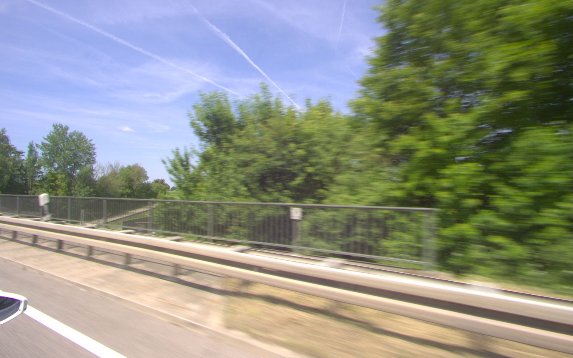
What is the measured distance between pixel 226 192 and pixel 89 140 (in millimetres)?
66127

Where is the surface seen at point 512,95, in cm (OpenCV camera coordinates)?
(360, -137, 468)

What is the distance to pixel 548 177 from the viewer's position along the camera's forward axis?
14.9ft

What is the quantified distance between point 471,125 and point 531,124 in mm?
976

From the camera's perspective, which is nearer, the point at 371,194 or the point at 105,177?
the point at 371,194

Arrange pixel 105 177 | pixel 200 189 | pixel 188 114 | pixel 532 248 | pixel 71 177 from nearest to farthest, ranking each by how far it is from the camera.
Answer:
pixel 532 248 < pixel 188 114 < pixel 200 189 < pixel 71 177 < pixel 105 177

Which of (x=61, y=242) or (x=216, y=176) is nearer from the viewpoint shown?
(x=61, y=242)

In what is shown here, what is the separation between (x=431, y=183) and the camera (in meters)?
5.98

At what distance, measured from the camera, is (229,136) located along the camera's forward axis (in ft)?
31.9

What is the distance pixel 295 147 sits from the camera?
796 centimetres

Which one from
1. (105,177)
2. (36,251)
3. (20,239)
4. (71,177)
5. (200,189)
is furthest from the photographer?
(105,177)

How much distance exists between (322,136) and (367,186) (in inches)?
84.3

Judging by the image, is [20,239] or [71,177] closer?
[20,239]

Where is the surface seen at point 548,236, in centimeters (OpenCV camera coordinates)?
(395, 76, 443)

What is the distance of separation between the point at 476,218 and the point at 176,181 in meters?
9.82

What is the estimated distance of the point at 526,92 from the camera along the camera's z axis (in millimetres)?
4467

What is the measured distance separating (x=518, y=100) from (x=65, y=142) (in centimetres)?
7561

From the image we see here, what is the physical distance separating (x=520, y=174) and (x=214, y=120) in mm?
8979

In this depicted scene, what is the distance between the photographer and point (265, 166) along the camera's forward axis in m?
8.72

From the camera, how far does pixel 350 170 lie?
25.4 ft

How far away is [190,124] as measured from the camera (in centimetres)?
1084

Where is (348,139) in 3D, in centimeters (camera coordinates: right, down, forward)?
(167, -117, 798)

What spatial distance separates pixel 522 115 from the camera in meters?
5.36
